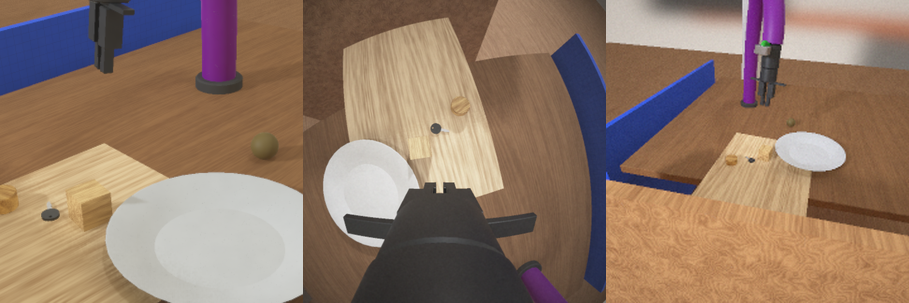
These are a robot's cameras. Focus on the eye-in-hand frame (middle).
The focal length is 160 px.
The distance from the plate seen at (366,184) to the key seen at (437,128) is 20.7 cm.
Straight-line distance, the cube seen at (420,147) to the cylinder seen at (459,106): 11.9 cm.
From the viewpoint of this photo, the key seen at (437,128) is 33.7 cm away.
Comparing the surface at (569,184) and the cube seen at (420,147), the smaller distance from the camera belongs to the cube seen at (420,147).
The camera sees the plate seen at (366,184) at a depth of 32.0 cm.
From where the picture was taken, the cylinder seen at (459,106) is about 32.3 cm away.
